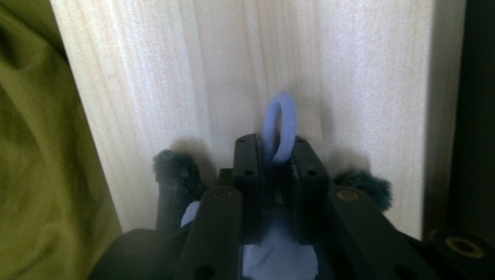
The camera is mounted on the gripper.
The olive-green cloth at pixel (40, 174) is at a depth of 7.4 inches.
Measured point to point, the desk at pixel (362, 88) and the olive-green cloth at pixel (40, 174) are 8.8 inches apart.
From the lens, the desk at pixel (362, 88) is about 3.7 inches away.
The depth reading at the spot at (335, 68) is 3.7 inches.
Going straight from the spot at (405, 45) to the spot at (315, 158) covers 2.0 inches.
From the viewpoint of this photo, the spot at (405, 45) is 3.4 inches away.
